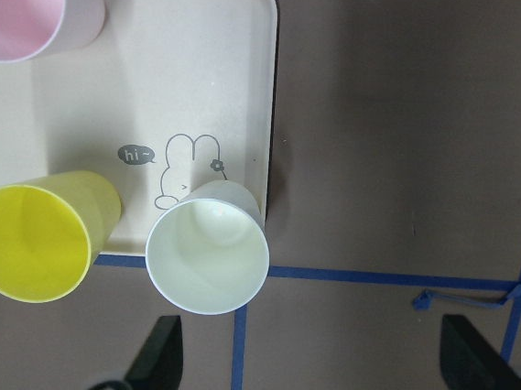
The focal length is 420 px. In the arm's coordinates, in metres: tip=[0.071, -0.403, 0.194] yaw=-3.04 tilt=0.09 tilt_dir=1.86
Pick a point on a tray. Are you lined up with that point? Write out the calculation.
Tray: pixel (170, 89)
Spot straight below the gripper: (295, 196)
Gap right in the image ≈ -0.092 m
Gap up in the image ≈ 0.088 m
Image right, in the arm's axes = (cos(yaw), sin(yaw)) = (cos(-3.04), sin(-3.04)) = (-0.995, -0.101)
Image up, in the arm's axes = (-sin(yaw), cos(yaw)) = (0.101, -0.995)
Move = gap right * image right + gap up * image up = -0.092 * (-0.995, -0.101) + 0.088 * (0.101, -0.995) = (0.100, -0.078) m
Target = tip + move = (0.071, -0.403) + (0.100, -0.078) = (0.171, -0.481) m
Distance to move = sqrt(0.100^2 + (-0.078)^2) = 0.127 m
Lined up (within 0.02 m)? 0.127 >= 0.02, so no
